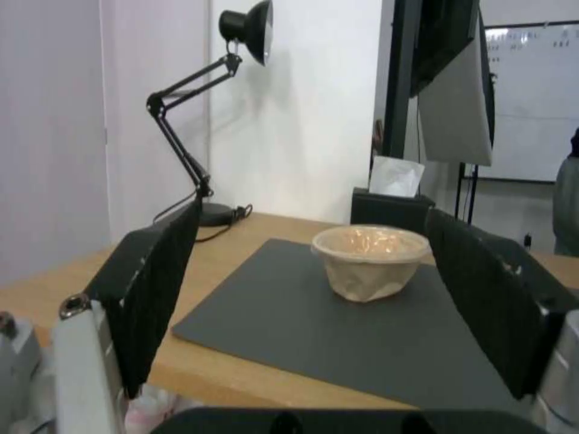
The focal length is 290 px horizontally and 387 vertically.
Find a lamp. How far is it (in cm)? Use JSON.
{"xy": [250, 29], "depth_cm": 73.9}
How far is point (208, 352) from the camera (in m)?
0.35
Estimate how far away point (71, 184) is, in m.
0.94
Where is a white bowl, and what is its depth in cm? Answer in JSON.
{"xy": [371, 261], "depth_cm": 40.9}
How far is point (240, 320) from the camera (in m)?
0.40
